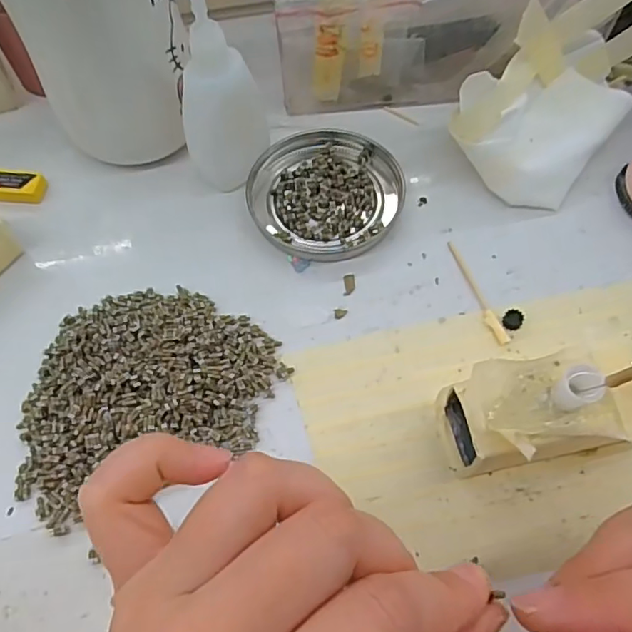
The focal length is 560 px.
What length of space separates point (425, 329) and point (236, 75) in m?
0.146

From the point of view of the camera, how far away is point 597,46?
28.5cm

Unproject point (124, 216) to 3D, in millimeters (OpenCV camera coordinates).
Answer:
(-102, -53, 297)

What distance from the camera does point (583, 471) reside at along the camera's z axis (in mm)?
227

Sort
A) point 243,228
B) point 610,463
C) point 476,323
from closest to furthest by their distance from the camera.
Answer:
point 610,463
point 476,323
point 243,228

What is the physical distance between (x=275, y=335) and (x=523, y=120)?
16.3 cm

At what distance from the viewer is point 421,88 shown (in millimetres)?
319

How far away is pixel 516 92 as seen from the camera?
0.901 feet

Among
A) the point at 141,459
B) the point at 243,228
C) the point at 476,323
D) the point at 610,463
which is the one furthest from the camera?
the point at 243,228

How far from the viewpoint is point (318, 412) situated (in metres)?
0.241

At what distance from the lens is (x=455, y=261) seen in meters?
0.275

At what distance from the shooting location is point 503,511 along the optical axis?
22.0 centimetres

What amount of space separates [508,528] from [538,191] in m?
0.166

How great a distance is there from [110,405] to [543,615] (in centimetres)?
17.9

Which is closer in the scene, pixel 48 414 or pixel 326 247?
pixel 48 414

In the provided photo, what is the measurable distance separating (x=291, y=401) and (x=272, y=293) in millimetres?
56

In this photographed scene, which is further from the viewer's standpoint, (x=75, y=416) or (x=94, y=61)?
(x=94, y=61)

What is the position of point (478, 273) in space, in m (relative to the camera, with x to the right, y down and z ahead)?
(0.079, -0.021, 0.271)

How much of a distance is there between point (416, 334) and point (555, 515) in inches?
3.66

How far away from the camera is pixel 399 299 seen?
266 mm

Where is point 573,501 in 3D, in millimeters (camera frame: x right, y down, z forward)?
(103, 74, 222)

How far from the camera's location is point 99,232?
293mm

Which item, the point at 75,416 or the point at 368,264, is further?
the point at 368,264
